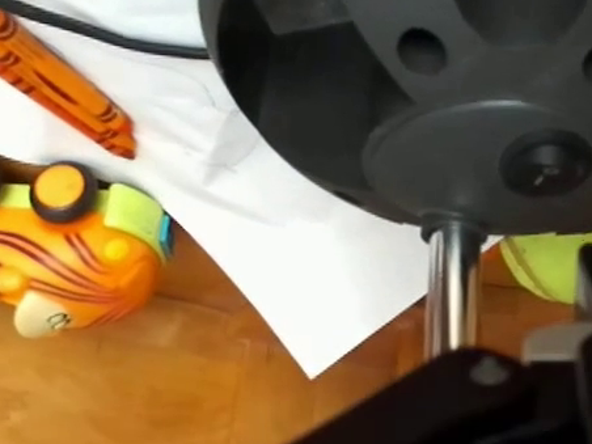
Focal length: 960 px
Question: Which is the more faraway one, the spot at (409, 7) or the spot at (372, 75)?
Answer: spot at (372, 75)

Question: Which is at a greater distance from the camera, the spot at (231, 110) or the spot at (576, 177)?
Answer: spot at (231, 110)

Question: Is the spot at (373, 405) out past 3 inches from the camera? (yes/no)
Answer: Yes.

Question: How far does the camera sit from the small round black button at (546, 163)? (in inches) Leave out the unit.
Answer: 8.6

Question: Find the distance between the spot at (139, 94) and the camera. (in inches) Leave out the unit.
Answer: 15.3

